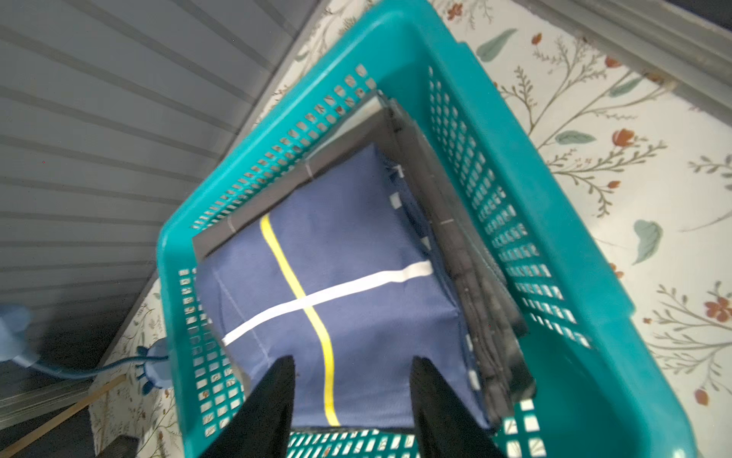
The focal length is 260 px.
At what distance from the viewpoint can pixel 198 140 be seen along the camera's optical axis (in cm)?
37.6

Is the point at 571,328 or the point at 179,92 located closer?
the point at 571,328

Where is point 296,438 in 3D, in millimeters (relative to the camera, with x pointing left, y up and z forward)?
(54, -174, 225)

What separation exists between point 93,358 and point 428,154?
35.93 inches

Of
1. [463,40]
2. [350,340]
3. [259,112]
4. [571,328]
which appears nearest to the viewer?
[571,328]

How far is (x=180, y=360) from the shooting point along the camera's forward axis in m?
0.259

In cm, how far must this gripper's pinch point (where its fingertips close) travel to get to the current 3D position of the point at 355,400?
10.3

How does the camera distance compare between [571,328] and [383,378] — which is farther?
[383,378]

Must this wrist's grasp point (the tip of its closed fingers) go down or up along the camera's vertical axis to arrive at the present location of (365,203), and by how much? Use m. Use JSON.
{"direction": "up", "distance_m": 0.064}

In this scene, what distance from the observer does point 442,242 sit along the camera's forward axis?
0.158 metres

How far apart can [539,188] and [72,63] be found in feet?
1.345

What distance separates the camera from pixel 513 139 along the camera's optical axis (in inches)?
4.82

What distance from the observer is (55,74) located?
0.822 ft

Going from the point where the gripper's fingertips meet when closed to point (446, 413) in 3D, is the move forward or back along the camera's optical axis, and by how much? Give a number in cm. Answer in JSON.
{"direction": "back", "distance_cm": 2.9}

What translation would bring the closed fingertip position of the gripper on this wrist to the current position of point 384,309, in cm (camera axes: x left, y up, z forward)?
(-1.7, 0.1, 7.1)

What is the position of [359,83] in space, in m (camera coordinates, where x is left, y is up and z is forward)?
(-0.001, 0.099, 0.190)

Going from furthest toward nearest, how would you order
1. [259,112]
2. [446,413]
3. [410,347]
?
[259,112], [410,347], [446,413]

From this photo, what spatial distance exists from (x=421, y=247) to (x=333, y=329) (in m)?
0.090

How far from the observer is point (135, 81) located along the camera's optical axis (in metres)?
0.288

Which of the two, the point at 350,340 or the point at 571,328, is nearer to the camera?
the point at 571,328

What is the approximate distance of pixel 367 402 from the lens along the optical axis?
0.568 ft

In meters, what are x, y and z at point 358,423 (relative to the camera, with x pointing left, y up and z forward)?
(0.000, -0.125, 0.175)

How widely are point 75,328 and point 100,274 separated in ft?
0.580

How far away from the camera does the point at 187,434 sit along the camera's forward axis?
242 millimetres

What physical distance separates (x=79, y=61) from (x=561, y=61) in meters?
0.440

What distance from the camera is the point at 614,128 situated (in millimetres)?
183

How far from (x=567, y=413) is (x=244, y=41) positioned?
427mm
